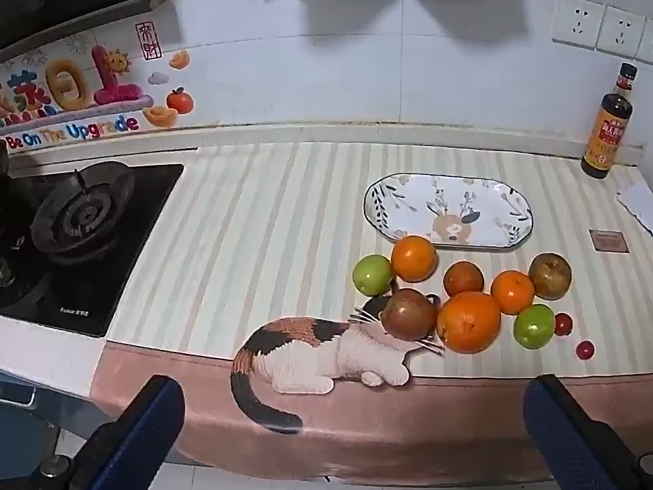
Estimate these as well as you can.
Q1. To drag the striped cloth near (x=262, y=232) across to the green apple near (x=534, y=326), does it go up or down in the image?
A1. Down

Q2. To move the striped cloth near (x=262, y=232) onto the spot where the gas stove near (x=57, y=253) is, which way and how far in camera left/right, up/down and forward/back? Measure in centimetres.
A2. Left by 40.6 cm, down by 3.3 cm, back by 3.1 cm

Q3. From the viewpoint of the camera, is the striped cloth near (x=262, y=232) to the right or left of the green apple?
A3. Left

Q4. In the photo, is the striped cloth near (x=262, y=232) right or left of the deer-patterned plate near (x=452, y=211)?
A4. Left

